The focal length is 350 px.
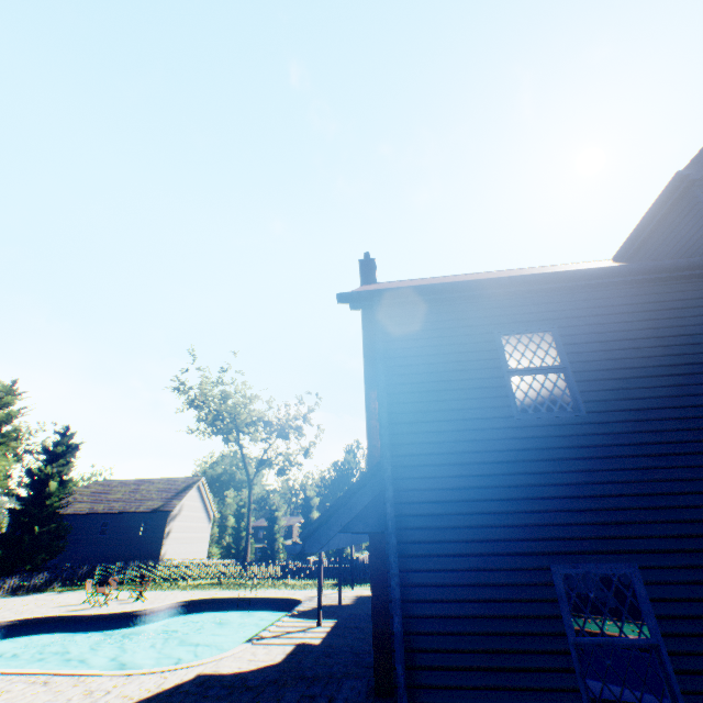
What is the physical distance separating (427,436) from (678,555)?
3.32m

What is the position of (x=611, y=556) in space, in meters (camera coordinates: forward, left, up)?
(4.47, -3.31, -2.61)

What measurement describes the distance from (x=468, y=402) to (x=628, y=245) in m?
6.21

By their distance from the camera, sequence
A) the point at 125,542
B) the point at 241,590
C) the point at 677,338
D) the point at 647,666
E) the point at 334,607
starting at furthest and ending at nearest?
the point at 125,542, the point at 241,590, the point at 334,607, the point at 647,666, the point at 677,338

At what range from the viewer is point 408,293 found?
6.27m

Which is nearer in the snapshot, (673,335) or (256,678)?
(673,335)

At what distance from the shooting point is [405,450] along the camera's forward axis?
5402mm

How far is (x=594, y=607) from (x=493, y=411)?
38.6 ft

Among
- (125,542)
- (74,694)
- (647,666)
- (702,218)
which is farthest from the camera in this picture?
(125,542)

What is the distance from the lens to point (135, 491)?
44125 millimetres

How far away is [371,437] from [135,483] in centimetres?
4833

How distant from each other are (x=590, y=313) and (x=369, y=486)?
4.73m

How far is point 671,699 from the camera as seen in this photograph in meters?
3.86

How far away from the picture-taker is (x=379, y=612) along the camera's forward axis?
7.86 m

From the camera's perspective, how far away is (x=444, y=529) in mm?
4852

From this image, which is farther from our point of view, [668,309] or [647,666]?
[647,666]

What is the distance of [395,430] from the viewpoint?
5.57 m

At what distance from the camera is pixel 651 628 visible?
411cm

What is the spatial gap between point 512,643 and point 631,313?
5284 mm

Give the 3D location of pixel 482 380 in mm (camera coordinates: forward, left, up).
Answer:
(5750, -2147, -476)

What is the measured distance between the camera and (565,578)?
12406 mm

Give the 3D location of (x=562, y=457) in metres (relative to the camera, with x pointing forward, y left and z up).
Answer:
(5.07, -3.05, -1.53)

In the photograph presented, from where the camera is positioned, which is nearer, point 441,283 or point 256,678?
point 441,283
